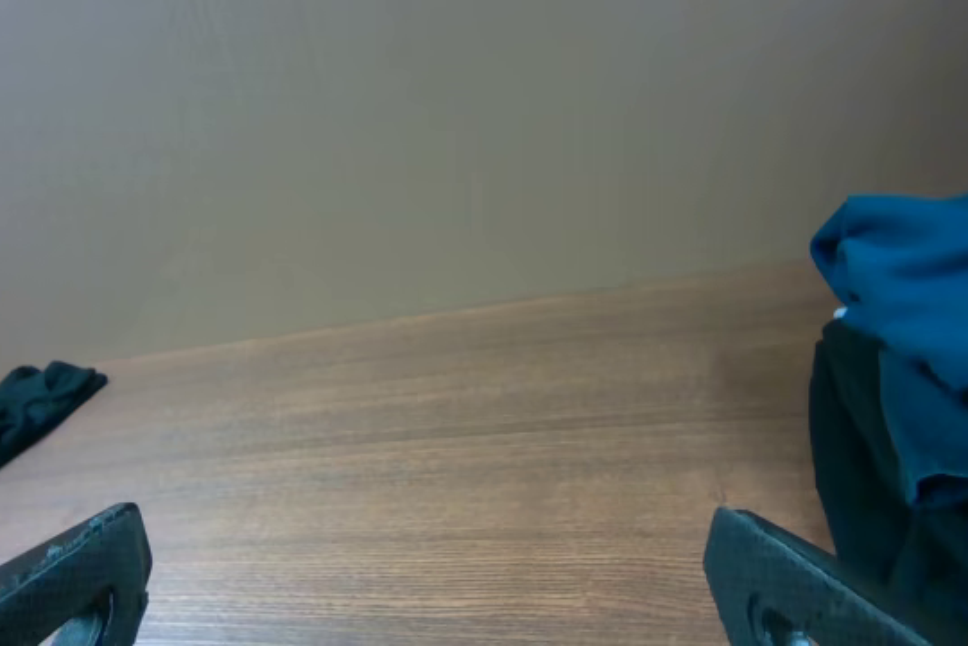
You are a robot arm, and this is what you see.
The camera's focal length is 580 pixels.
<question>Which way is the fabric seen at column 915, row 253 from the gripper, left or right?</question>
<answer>right</answer>
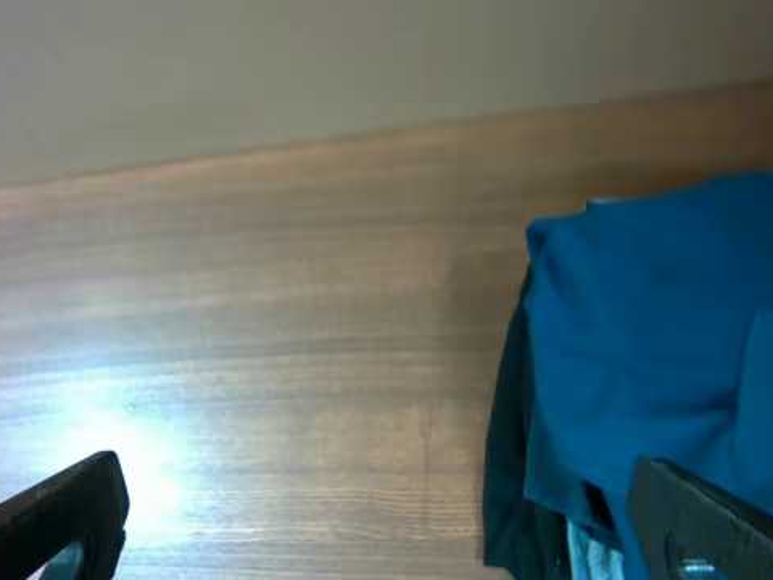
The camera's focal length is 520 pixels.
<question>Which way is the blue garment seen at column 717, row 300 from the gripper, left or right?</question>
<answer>right</answer>
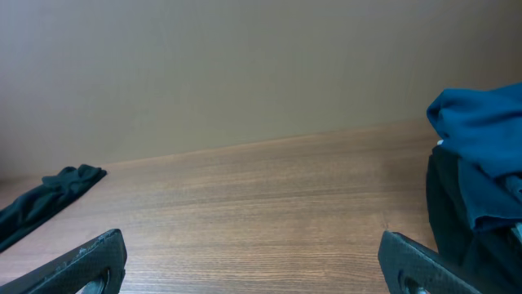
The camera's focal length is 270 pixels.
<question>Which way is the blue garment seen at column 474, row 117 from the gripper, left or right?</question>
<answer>right</answer>
